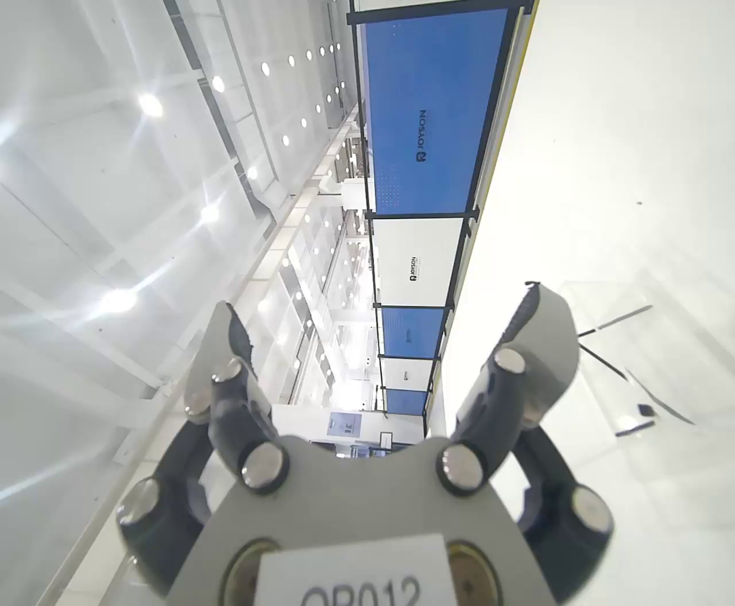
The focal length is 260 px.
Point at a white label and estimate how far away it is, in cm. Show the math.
Pixel: (406, 571)
Edges: (259, 569), (449, 569)
Apparent size = 449 - 259 = 190 px
Real size ≈ 3.2 cm
Distance from the camera = focal length × real size / apparent size = 260 × 3.2 / 190 = 4.4 cm
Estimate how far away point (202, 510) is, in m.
0.068
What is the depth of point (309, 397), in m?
5.560
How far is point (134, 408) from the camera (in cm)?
312.4
